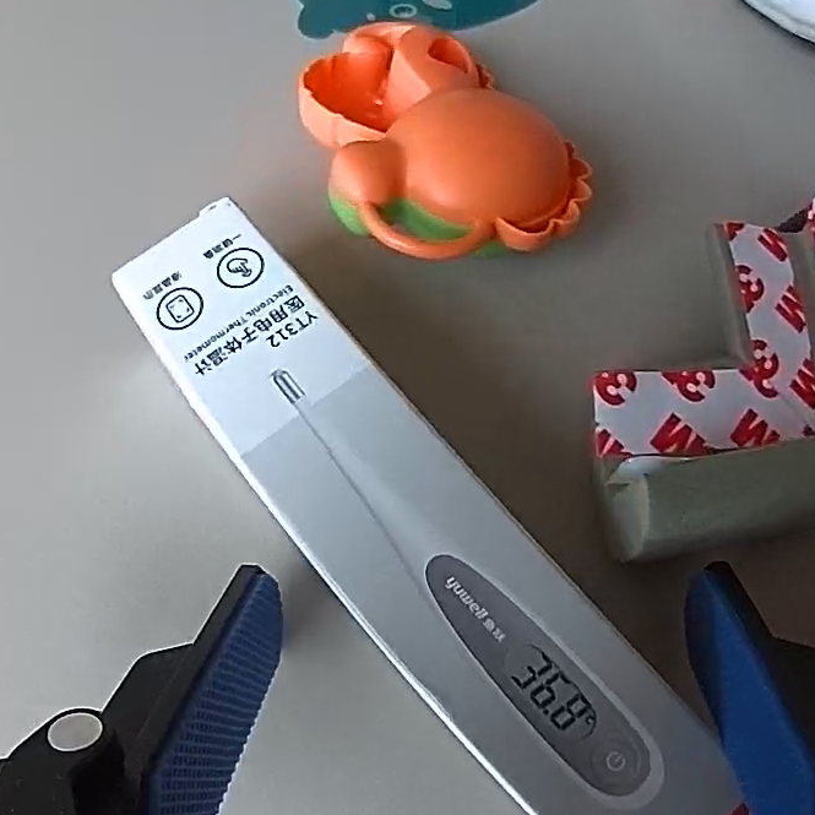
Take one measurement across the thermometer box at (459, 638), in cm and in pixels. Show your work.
Actual size ≈ 2.6 cm
Endpoints: (411, 683), (549, 558)
Apparent size = √((549 − 411)² + (683 − 558)²) = 186 px
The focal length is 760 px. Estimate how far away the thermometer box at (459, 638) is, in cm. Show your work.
Distance = focal length × actual size / apparent size = 760 × 2.6 / 186 = 10.6 cm
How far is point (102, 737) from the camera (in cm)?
7.0
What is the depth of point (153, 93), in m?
0.172
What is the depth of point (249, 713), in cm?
10.1
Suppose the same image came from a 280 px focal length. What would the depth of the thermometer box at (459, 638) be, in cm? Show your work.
Distance = focal length × actual size / apparent size = 280 × 2.6 / 186 = 3.9 cm
